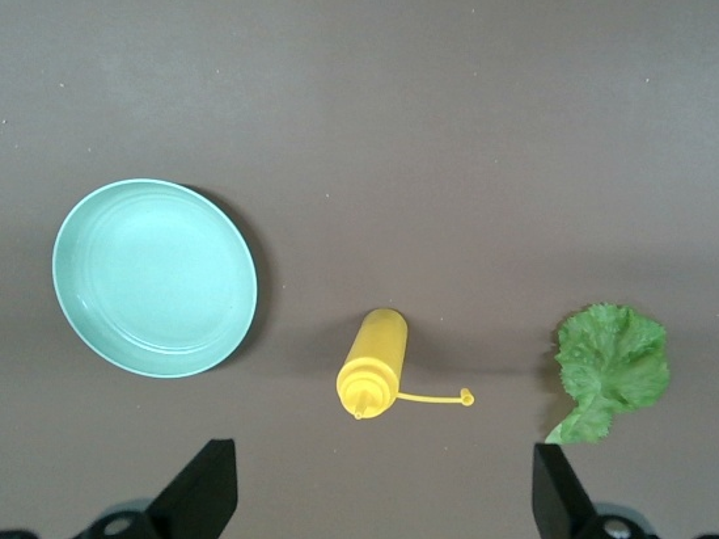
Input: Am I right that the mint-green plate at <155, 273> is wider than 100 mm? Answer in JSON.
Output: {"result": true}
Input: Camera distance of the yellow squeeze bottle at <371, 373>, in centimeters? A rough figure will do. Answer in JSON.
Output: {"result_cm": 37}
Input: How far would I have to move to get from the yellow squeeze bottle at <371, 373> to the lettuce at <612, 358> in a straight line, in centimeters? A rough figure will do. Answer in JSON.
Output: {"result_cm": 27}
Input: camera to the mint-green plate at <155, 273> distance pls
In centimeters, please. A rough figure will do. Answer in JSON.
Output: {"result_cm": 50}
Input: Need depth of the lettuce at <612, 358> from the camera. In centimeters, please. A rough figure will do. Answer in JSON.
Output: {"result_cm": 51}
